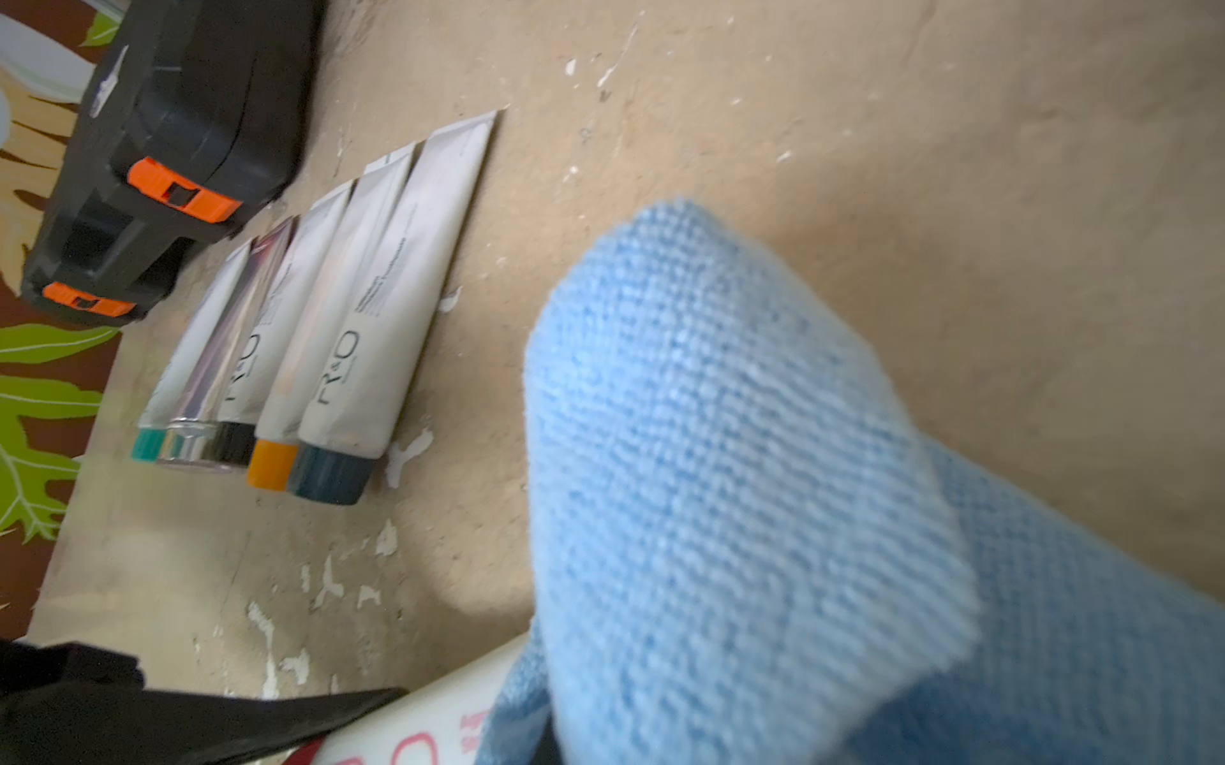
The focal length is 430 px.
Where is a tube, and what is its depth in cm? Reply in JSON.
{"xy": [351, 415], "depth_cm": 16.7}
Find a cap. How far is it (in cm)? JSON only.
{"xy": [329, 476], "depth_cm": 16.6}
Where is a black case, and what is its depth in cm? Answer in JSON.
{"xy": [210, 65], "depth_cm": 26.7}
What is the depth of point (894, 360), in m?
0.099
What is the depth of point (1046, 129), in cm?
9.4
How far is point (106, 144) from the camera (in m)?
0.289
